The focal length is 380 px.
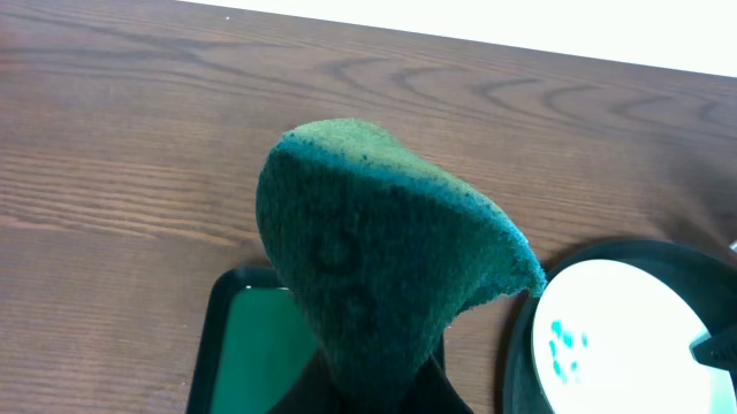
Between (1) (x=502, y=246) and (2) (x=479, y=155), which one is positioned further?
(2) (x=479, y=155)

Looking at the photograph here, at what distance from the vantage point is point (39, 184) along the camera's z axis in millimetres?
358

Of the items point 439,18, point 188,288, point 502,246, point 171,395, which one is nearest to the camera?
point 502,246

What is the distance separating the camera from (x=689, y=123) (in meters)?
0.521

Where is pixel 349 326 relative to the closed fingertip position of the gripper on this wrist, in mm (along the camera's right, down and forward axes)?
(-3, -11, -24)

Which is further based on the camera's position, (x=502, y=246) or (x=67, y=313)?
(x=67, y=313)

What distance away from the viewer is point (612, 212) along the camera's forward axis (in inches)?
16.96

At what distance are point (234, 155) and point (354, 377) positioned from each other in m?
0.374

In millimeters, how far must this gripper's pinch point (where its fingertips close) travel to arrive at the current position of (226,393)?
254

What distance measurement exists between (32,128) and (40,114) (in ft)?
0.063

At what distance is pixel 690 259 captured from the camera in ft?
1.288

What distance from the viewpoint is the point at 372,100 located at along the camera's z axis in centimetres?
46.3

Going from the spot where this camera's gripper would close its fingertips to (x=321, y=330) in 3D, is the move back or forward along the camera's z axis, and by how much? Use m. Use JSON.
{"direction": "back", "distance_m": 0.021}

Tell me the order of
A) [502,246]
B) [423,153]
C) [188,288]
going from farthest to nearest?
1. [423,153]
2. [188,288]
3. [502,246]

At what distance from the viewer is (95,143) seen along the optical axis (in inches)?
15.24

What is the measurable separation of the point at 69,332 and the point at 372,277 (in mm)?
351

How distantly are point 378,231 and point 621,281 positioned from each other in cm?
40.3

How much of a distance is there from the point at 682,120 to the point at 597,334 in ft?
1.227

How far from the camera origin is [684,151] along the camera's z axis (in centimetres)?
49.5

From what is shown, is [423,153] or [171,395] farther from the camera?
[423,153]

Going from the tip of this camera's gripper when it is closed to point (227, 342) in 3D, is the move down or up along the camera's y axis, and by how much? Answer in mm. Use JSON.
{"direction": "down", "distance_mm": 78}

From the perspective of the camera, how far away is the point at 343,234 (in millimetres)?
68

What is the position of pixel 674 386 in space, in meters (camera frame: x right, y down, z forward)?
(0.275, 0.163, 0.337)

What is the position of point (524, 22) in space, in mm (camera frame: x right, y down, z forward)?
(209, -254, 507)

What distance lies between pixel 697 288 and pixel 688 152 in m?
0.208

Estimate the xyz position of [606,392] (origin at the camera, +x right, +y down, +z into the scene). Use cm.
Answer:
(20.7, 16.3, 32.6)

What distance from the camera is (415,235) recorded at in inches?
2.65
